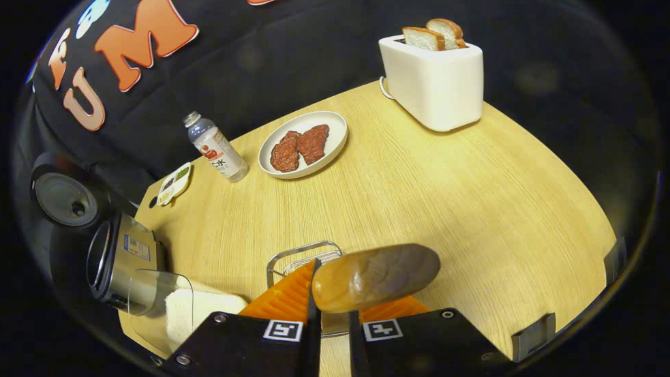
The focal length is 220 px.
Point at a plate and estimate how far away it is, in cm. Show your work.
Position in the image: (315, 118)
Opposite edges: (260, 167), (346, 124)
Size in the image = √((346 - 260)² + (167 - 124)²) = 96 px
Real size ≈ 20.6 cm
Distance = focal length × real size / size in the image = 220 × 20.6 / 96 = 47.2 cm
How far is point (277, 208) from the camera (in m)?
0.359
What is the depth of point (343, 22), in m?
0.463
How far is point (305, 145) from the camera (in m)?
0.442
